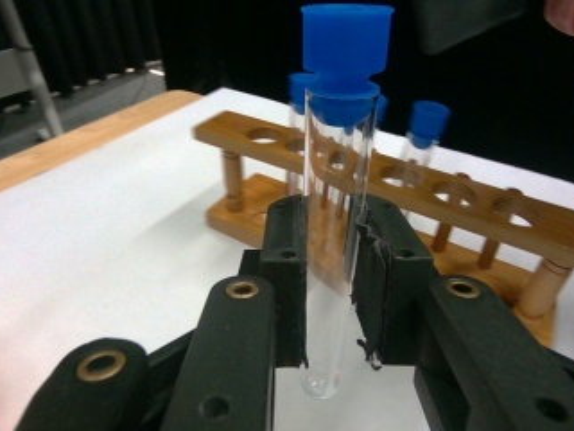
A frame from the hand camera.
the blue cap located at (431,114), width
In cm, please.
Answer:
1.5 cm
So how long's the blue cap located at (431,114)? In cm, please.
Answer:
2.3 cm
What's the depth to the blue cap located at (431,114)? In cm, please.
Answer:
18.8 cm
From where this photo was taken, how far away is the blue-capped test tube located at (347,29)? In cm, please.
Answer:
5.6 cm
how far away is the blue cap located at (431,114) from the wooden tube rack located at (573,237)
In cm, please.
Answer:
8.5 cm
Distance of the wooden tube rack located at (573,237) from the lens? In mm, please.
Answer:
175 mm
